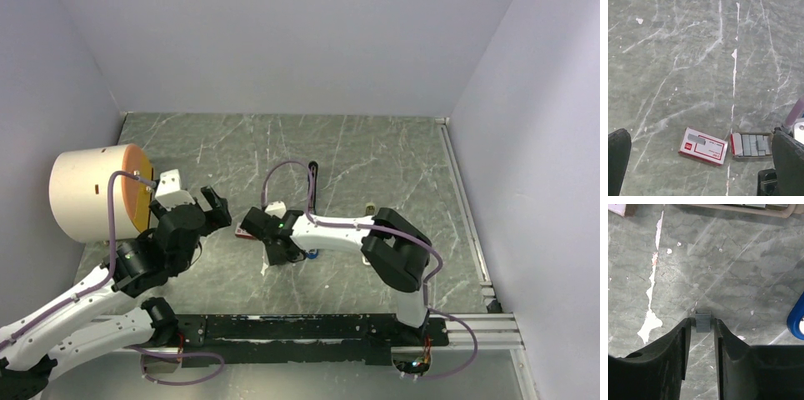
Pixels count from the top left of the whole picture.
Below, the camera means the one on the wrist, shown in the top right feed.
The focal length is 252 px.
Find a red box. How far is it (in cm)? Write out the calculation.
Pixel: (703, 146)
Endpoints: (683, 139), (726, 154)
Size in the image = √((726 - 683)² + (154 - 139)²) = 46 px
Real size ≈ 6.9 cm
Distance = focal length × real size / size in the image = 252 × 6.9 / 46 = 37.8 cm
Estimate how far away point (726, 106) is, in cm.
42.9
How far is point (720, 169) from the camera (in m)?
0.389
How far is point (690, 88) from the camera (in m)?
0.419
